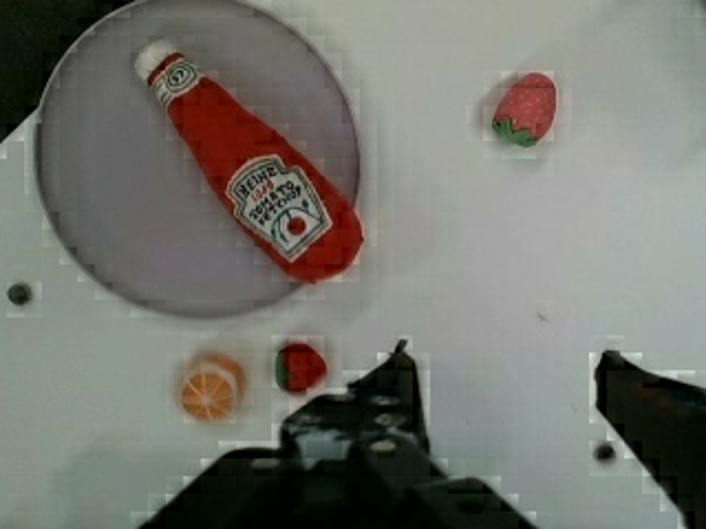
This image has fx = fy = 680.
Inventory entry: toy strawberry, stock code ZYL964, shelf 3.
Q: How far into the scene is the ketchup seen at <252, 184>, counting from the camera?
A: Approx. 48.4cm.
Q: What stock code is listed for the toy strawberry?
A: ZYL964
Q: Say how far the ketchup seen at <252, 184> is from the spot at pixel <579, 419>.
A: Approx. 31.5cm.
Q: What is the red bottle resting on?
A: The red bottle is resting on a round grey plate.
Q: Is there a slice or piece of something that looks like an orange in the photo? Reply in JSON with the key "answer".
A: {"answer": "yes"}
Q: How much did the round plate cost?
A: Can't tell from the photo.
